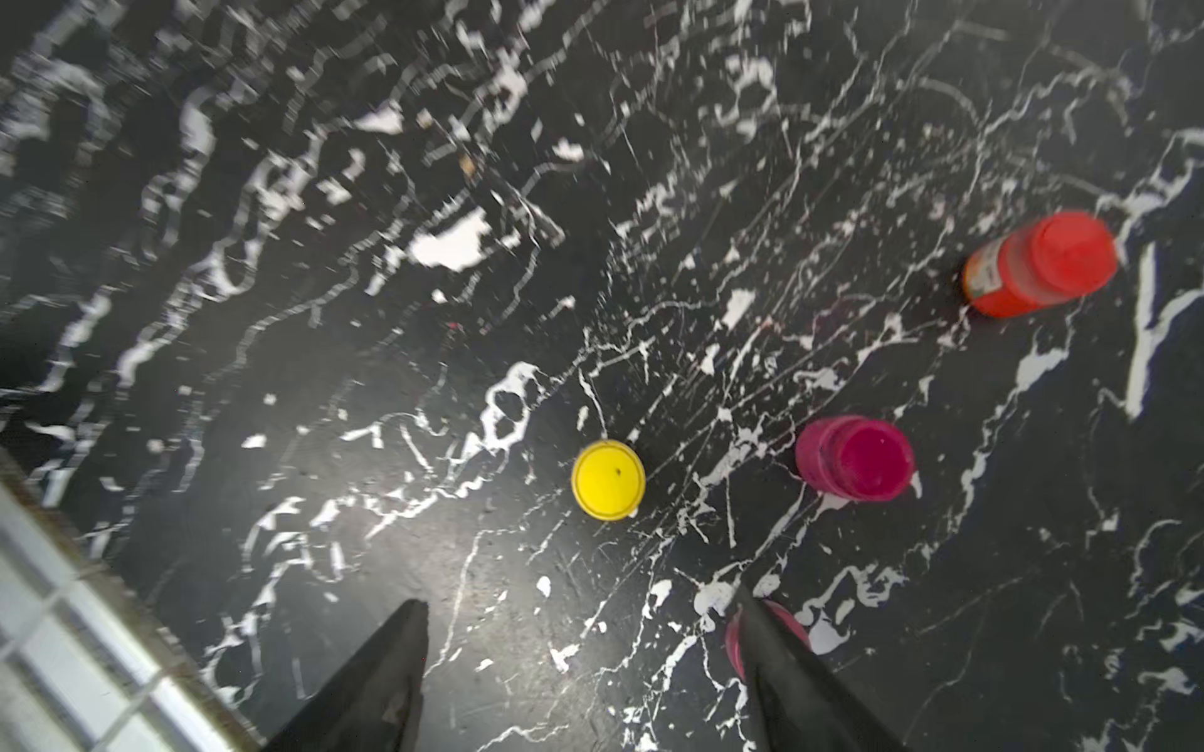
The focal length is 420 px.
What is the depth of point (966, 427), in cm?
19.9
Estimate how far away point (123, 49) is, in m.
0.231
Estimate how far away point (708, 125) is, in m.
0.217
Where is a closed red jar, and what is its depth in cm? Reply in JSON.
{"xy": [1042, 262], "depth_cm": 17.2}
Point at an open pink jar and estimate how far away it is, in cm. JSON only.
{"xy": [853, 458], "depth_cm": 16.8}
